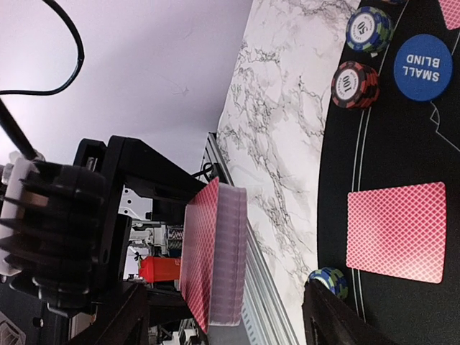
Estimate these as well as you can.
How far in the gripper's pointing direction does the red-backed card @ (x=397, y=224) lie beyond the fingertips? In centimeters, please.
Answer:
4.8
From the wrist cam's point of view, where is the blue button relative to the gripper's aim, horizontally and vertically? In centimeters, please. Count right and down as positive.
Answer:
(13.2, -10.0)
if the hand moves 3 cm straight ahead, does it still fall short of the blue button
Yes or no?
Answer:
Yes.
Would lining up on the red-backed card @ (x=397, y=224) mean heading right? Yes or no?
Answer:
Yes.
